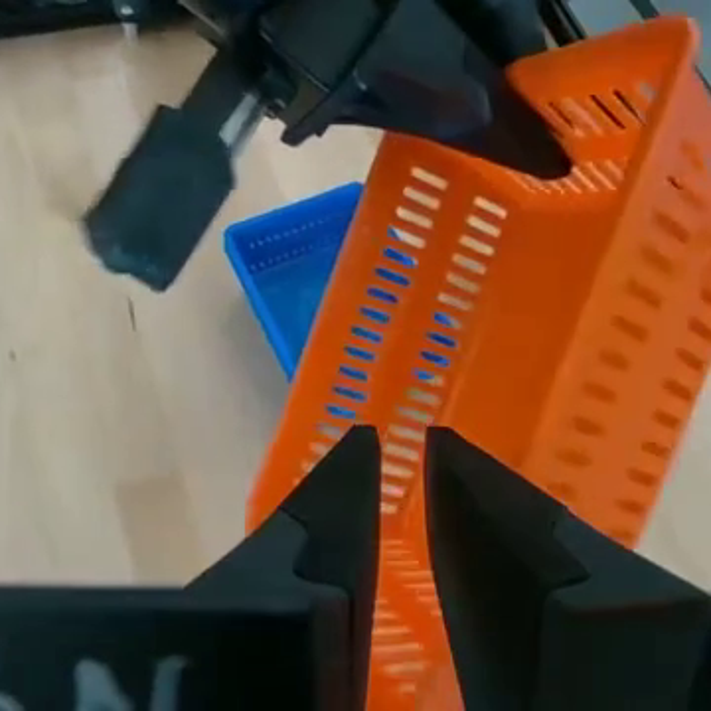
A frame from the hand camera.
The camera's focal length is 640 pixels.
Question: Are the gripper fingertips closer than 60 mm to the orange rectangular plastic basket @ (530, 299)?
Answer: nope

Question: gripper to the blue basket @ (285, 243): go left or go right?
Answer: left

Question: Would a 160 mm advance of the TCP along its approach vector fall short of the blue basket @ (285, 243)?
Answer: yep

